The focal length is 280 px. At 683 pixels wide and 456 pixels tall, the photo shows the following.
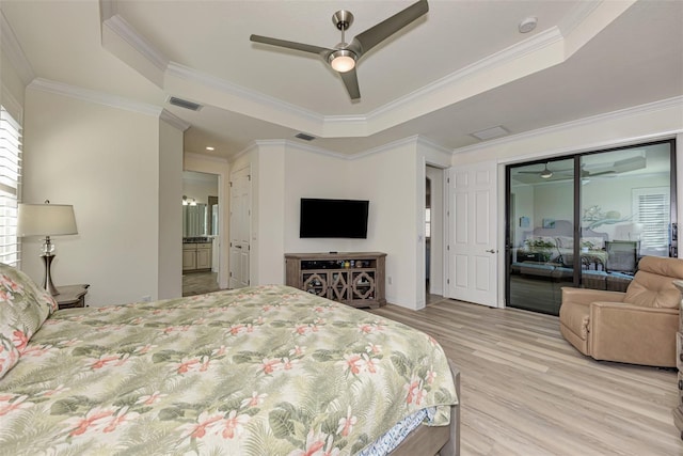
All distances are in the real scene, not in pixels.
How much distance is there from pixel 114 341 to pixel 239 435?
0.87 metres

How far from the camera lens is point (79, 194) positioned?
2803 millimetres

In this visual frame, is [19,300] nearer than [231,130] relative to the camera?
Yes

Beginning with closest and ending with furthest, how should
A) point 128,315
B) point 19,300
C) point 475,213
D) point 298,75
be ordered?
point 19,300, point 128,315, point 298,75, point 475,213

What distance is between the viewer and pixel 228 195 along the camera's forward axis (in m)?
5.61

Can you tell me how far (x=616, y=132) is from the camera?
335 cm

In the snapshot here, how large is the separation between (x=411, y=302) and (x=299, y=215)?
7.42ft

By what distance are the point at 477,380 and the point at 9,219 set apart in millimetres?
4014

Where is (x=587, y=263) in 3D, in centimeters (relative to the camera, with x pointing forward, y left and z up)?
(369, -328, -47)

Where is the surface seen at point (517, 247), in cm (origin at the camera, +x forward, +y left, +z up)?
(430, -273, -30)

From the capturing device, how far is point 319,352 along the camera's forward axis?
1.15m

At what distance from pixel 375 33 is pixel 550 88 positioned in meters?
2.07

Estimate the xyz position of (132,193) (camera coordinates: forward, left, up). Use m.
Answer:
(3.09, 2.33, 0.38)

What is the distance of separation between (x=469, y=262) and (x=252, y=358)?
426cm

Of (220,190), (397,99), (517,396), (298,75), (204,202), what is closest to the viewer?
(517,396)

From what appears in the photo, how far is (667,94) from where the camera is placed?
2883mm

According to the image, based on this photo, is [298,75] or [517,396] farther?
[298,75]

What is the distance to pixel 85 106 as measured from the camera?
2.84 metres

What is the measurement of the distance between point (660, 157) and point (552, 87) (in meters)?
1.77

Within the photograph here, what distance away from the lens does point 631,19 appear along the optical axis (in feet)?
6.14

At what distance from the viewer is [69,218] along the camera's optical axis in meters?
2.25

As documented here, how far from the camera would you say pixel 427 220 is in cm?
613

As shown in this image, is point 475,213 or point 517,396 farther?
point 475,213
